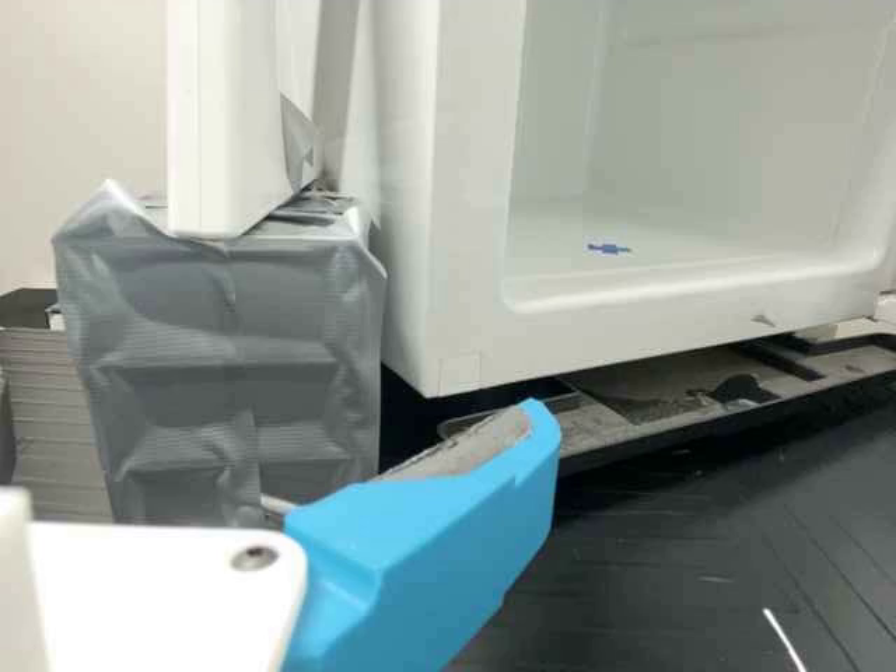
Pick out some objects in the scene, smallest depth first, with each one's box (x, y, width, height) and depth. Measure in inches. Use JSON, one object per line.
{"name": "gray taped box", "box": [53, 182, 332, 343], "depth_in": 7.5}
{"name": "white mini fridge", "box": [301, 0, 595, 396], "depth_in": 22.0}

